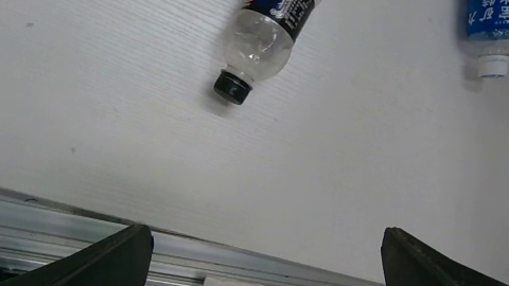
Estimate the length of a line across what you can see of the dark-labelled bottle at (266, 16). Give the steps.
Real size ≈ 5.4 cm
Endpoints: (242, 3), (299, 34)
Size in the image = sqrt((299 - 242)^2 + (34 - 3)^2) = 65 px
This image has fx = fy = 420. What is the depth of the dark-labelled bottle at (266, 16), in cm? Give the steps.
Depth = focal length * real size / size in the image = 420 * 5.4 / 65 = 34.9 cm
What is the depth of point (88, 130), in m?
0.356
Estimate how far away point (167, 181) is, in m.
0.384
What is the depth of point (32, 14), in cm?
33.1
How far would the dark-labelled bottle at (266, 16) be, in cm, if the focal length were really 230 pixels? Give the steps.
Depth = focal length * real size / size in the image = 230 * 5.4 / 65 = 19.1 cm
